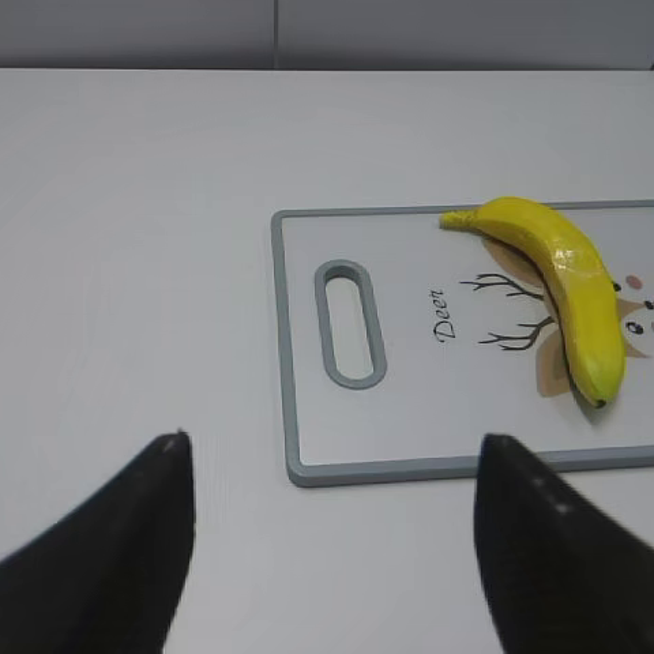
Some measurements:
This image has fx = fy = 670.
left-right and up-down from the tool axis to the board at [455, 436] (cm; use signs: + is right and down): 8, 14
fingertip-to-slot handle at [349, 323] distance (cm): 34
